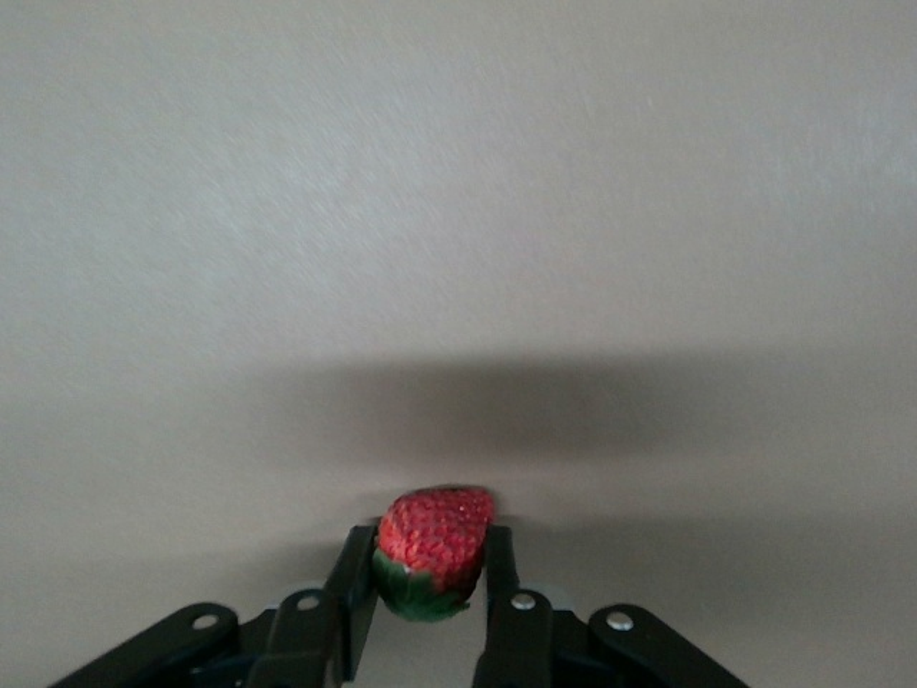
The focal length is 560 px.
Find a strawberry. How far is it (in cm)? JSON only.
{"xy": [427, 558], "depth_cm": 13.8}
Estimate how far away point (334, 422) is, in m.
0.163
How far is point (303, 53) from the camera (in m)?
0.154
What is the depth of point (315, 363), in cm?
16.2
